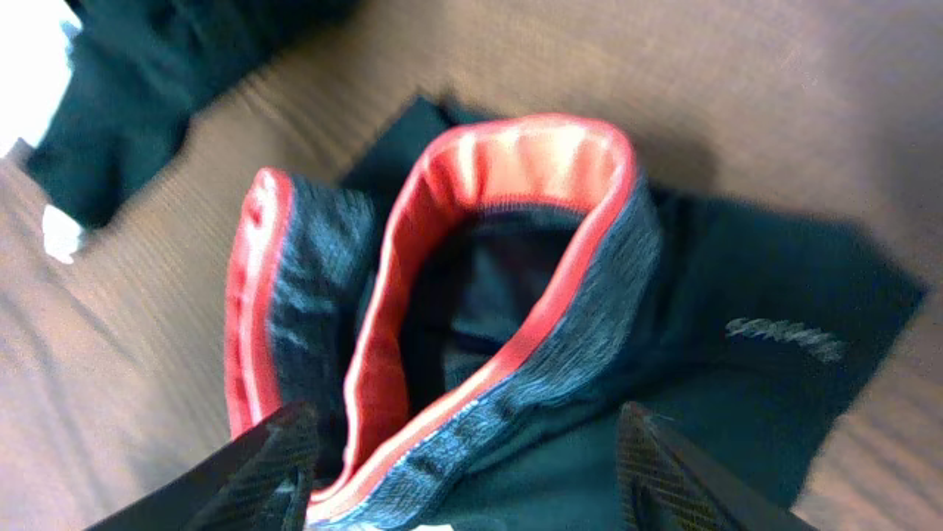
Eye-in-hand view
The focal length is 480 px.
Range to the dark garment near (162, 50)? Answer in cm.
33.3 centimeters
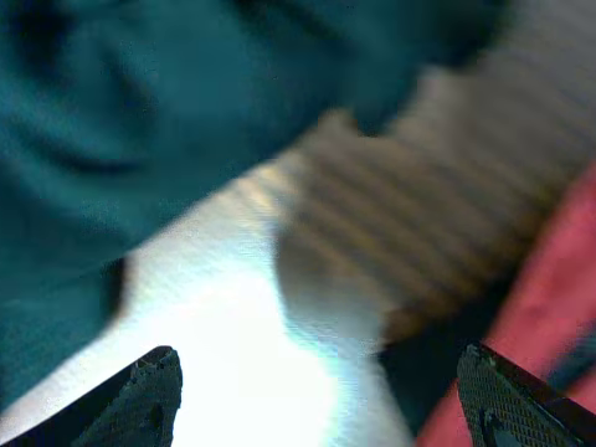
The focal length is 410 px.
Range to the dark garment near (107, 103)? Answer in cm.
12.6 centimeters
